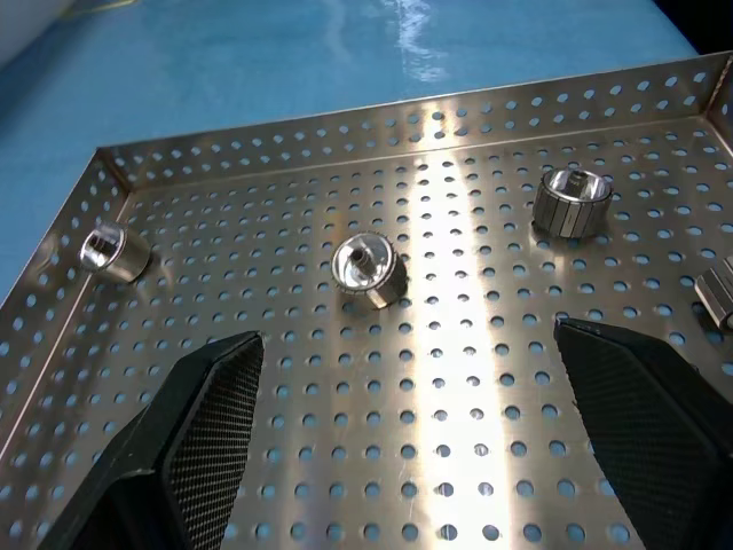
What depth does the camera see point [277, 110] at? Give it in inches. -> 14.4 in
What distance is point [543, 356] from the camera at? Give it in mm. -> 197 mm
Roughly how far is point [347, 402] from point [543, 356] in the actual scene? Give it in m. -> 0.089 m
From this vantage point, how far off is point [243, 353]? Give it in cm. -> 9.2 cm
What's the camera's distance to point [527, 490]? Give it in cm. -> 17.0 cm
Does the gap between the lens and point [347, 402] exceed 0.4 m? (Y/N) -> N
